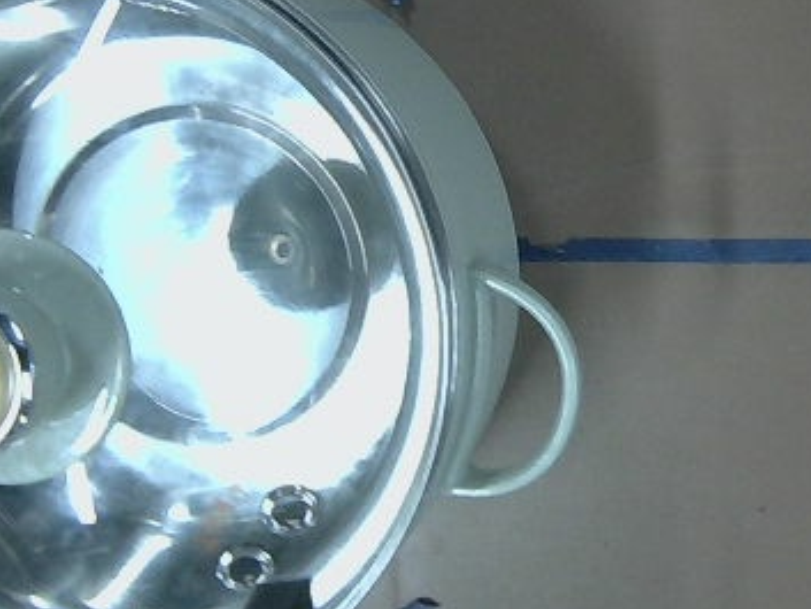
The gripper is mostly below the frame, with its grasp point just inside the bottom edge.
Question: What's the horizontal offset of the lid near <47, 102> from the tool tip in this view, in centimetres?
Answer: Just about 20.4cm to the left.

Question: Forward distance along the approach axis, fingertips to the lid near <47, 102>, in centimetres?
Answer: 25.2cm more.

